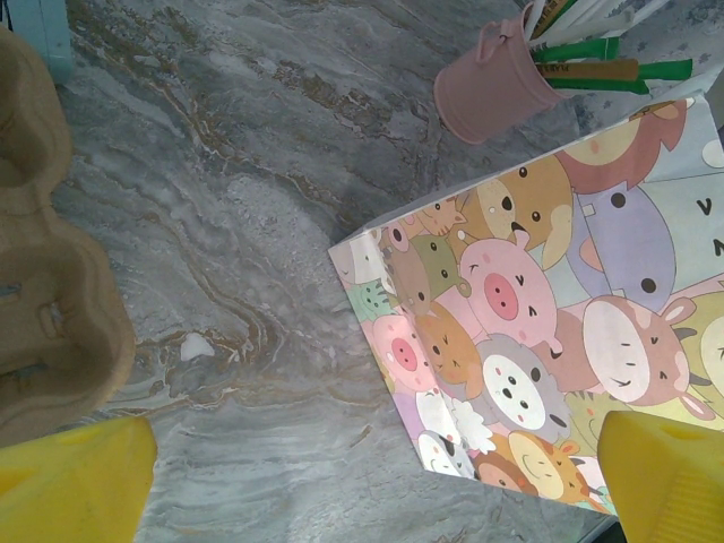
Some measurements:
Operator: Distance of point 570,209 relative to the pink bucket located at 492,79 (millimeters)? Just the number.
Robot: 274
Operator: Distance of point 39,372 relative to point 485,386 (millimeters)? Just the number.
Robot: 259
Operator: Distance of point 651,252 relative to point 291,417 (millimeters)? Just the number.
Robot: 252
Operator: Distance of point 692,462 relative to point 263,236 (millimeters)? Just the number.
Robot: 304
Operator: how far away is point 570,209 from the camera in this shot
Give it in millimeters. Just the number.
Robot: 197
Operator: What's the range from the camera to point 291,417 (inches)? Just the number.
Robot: 12.8
